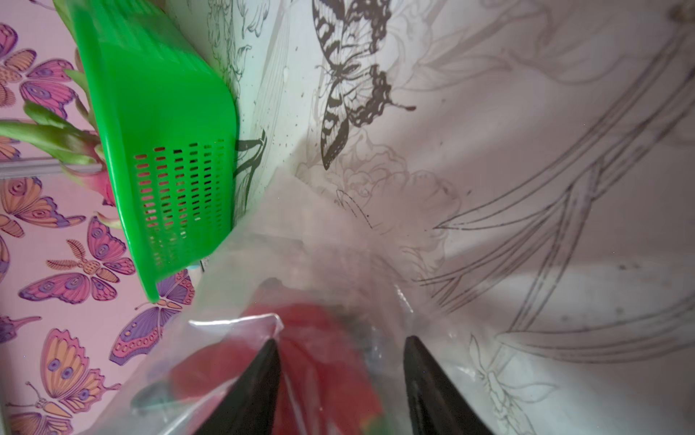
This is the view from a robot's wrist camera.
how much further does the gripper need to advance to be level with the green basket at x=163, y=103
12.6 cm forward.
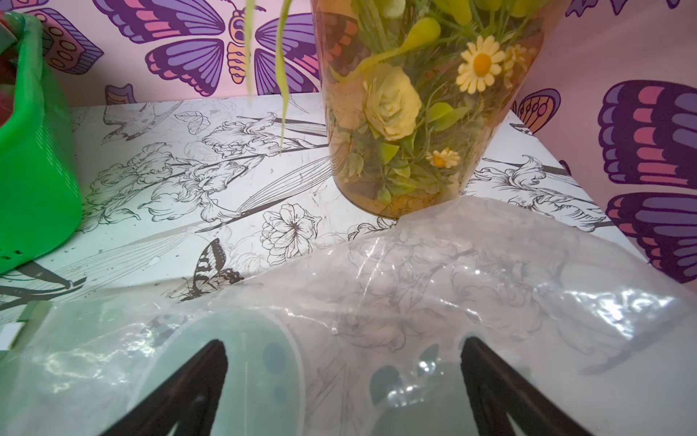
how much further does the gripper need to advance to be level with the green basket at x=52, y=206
11.4 cm forward.
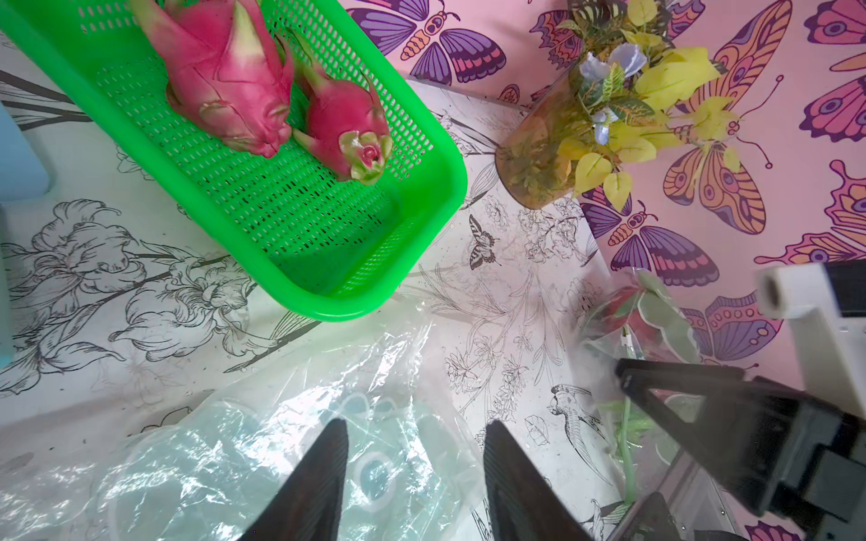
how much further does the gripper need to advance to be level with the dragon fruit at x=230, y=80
22.7 cm forward.
